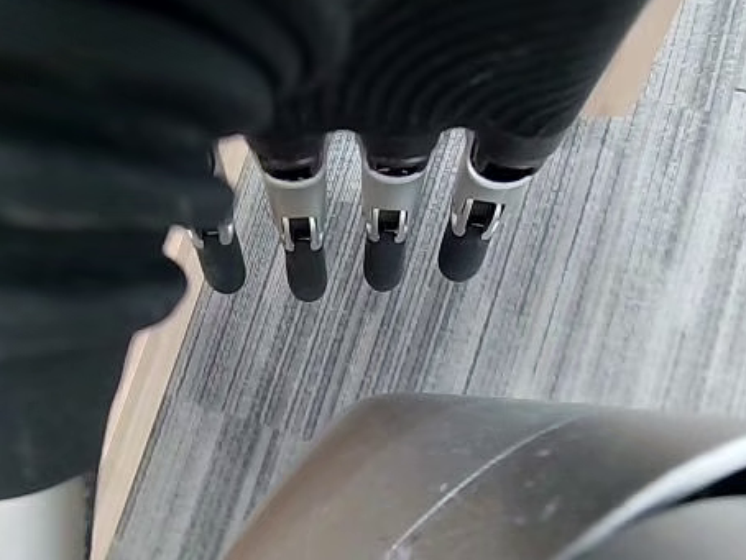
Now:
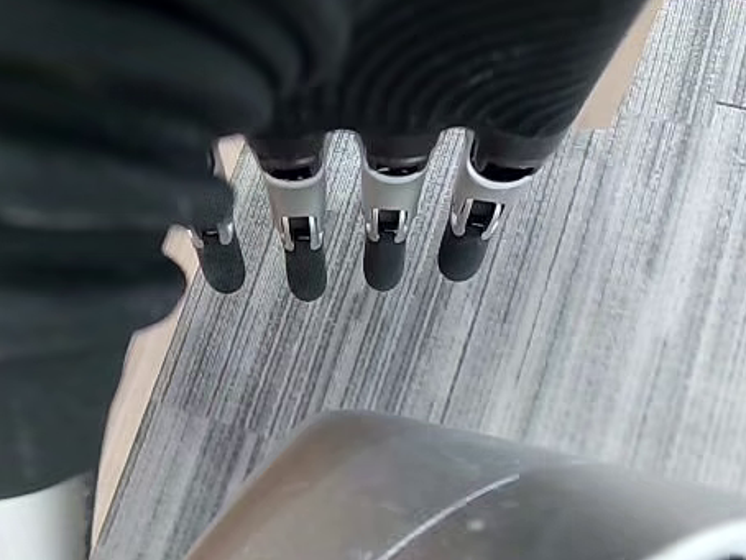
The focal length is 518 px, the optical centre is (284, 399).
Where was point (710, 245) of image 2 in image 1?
[729, 234]
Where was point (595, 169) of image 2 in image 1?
[613, 158]
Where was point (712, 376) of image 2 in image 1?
[730, 368]
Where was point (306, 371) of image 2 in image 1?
[321, 365]
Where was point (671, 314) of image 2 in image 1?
[689, 305]
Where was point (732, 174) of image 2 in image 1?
out of view
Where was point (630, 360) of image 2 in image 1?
[648, 351]
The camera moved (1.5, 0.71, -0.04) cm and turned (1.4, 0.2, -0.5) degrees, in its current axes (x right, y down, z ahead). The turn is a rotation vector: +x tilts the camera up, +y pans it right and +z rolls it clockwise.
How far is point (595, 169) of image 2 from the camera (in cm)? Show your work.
Match in image 1: (613, 158)
Lens distortion: small
With the camera's turn undone = (613, 158) rotated by (-1.4, -0.2, 0.5) degrees = (609, 177)
Shift in x = 609 - 595 = 14 px
Pixels from centre = 609 - 284 = 325 px
Depth = (focal length * move right - pixels from centre * move ahead) / shift = (518 * 1.5 - 325 * (-0.04)) / 14 = (777 - (-13)) / 14 = 790 / 14 = 56.4 cm
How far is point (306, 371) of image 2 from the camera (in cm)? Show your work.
Match in image 1: (321, 365)
Lens distortion: small
With the camera's turn undone = (321, 365) rotated by (-1.4, -0.2, 0.5) degrees = (319, 378)
Shift in x = 319 - 306 = 13 px
Pixels from centre = 319 - 284 = 35 px
Depth = (focal length * move right - pixels from centre * move ahead) / shift = (518 * 1.5 - 35 * (-0.04)) / 13 = (777 - (-1.4)) / 13 = 778.4 / 13 = 59.9 cm
